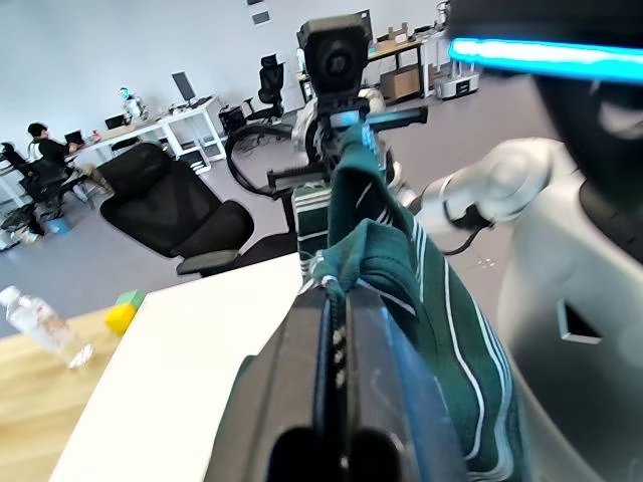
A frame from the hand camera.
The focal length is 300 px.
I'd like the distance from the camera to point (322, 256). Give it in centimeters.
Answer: Looks like 10.4 cm.
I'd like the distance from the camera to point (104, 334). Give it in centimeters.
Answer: Looks like 71.0 cm.
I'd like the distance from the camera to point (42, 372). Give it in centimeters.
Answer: Looks like 65.6 cm.
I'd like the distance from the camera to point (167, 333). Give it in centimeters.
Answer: Looks like 65.9 cm.
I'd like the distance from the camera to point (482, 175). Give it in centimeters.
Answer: Looks like 36.4 cm.
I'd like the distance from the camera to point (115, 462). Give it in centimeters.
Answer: Looks like 45.8 cm.
